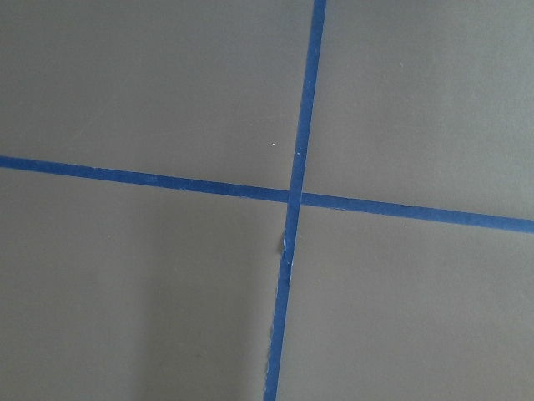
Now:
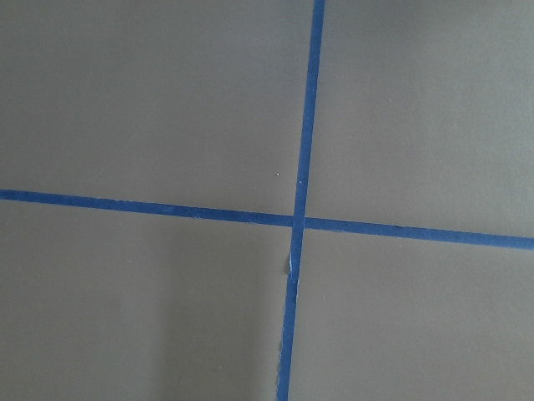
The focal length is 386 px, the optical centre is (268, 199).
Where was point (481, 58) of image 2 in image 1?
[505, 20]
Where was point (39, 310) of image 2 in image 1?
[8, 285]
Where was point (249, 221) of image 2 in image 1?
[241, 195]
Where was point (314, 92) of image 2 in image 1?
[318, 52]
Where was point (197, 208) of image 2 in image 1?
[183, 179]
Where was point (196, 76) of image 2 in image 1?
[185, 30]
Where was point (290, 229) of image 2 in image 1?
[286, 205]
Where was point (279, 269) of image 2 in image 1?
[272, 248]
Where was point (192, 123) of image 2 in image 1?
[179, 83]
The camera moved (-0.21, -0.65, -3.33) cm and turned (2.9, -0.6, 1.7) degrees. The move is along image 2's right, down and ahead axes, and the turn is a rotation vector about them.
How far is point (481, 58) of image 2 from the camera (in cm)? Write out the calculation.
In image 1: (505, 20)
Lens distortion: small
With the camera's turn undone = (505, 20) rotated by (-2.9, 0.6, -1.7) degrees = (500, 35)
Disparity in y = 35 − 58 = -23 px
Pixels from centre = 35 − 199 = -164 px
Depth = (focal length × move down − pixels from centre × move ahead) / disparity = (386 × (-0.65) − (-164) × (-3.33)) / (-23) = (-250.9 − 546.12) / (-23) = -797.02 / (-23) = 34.7 cm
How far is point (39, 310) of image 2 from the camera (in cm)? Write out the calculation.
In image 1: (8, 285)
Lens distortion: small
With the camera's turn undone = (8, 285) rotated by (-2.9, 0.6, -1.7) degrees = (13, 313)
Disparity in x = 13 − 39 = -26 px
Pixels from centre = 13 − 268 = -255 px
Depth = (focal length × move right − pixels from centre × move ahead) / disparity = (386 × (-0.21) − (-255) × (-3.33)) / (-26) = (-81.06 − 849.15) / (-26) = -930.21 / (-26) = 35.8 cm
